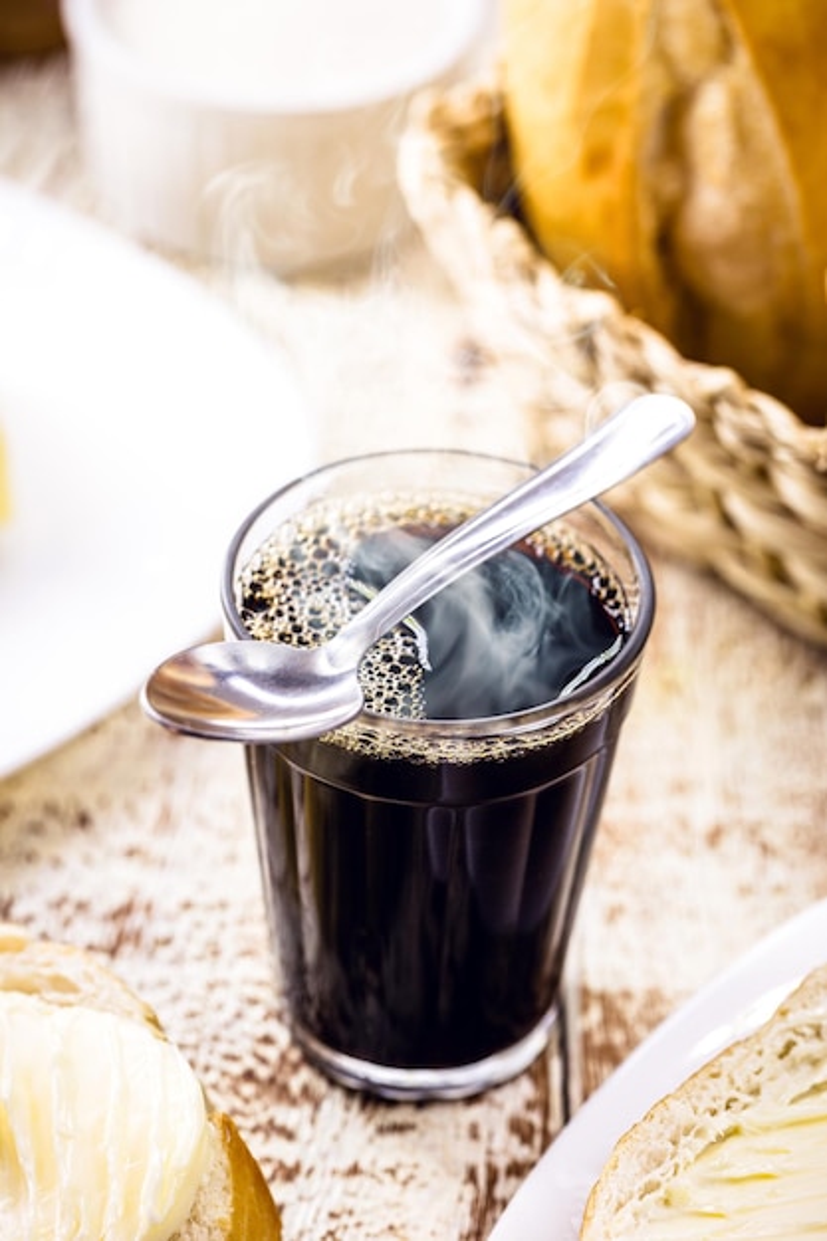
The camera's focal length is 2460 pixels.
Looking through the camera, the spoon handle is about 15 in away.
The photo places the surface at (699, 18) at a depth of 19 in.
The distance between the camera and the surface at (748, 256) comes out to 19 in.
